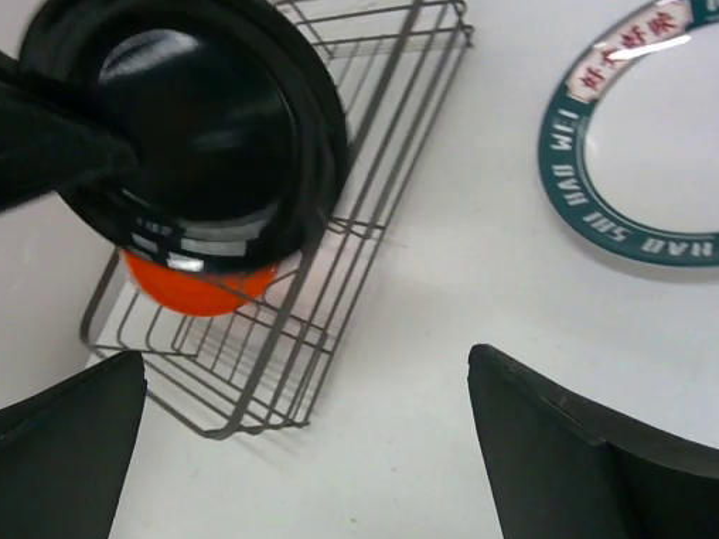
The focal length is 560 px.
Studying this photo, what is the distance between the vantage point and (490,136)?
0.46 meters

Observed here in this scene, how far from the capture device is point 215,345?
0.56 metres

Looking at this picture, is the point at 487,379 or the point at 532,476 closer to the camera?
the point at 532,476

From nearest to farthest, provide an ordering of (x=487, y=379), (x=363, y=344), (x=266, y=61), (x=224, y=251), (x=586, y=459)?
(x=586, y=459) → (x=487, y=379) → (x=266, y=61) → (x=224, y=251) → (x=363, y=344)

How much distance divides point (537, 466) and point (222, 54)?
0.21m

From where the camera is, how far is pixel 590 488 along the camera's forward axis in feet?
0.27

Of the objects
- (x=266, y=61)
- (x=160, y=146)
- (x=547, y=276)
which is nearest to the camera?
(x=266, y=61)

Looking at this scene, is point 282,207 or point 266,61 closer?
point 266,61

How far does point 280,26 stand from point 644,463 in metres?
0.20

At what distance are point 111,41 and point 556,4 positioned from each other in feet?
1.22

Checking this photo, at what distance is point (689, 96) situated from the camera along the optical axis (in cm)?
36.9

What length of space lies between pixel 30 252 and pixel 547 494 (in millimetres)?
721

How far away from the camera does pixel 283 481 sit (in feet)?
1.47

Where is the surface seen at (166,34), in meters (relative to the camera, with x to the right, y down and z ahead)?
(-0.081, -0.098, 0.230)

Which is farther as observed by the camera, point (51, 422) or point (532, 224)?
point (532, 224)

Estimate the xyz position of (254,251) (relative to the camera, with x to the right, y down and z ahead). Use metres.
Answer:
(-0.056, -0.010, 0.292)

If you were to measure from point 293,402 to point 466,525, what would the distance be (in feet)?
0.52

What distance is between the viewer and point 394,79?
54.6cm

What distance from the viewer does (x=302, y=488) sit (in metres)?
0.43

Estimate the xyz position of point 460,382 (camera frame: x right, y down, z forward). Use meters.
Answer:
(0.070, 0.079, 0.392)

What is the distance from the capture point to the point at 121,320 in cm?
68.2

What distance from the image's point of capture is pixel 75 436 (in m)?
0.10

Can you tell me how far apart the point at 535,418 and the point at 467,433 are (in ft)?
0.95
